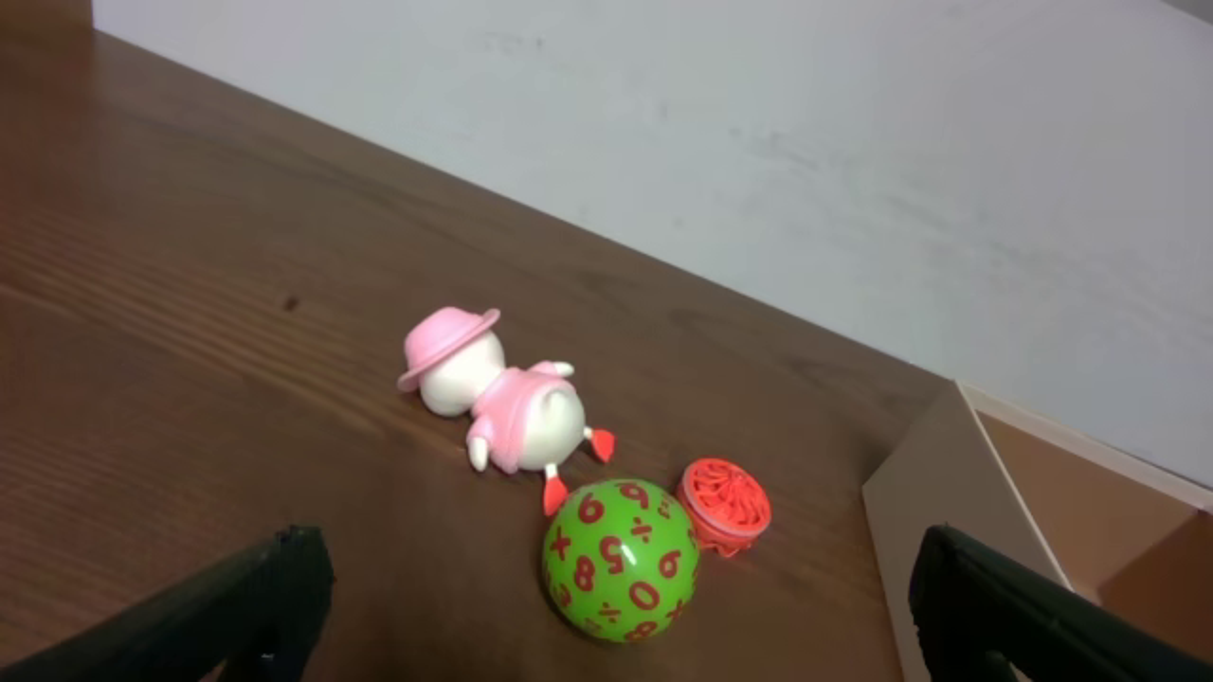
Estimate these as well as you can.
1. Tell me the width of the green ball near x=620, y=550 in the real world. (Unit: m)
0.063
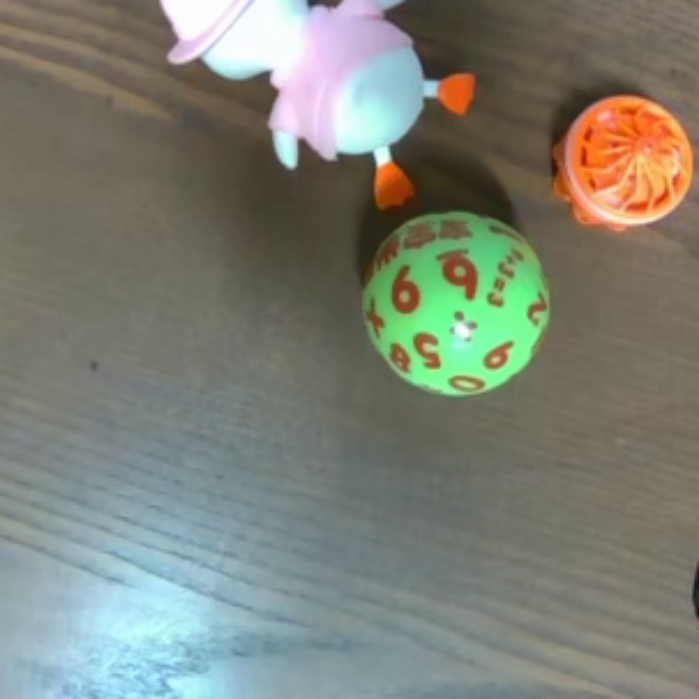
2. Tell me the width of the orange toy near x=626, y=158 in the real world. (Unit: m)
0.053
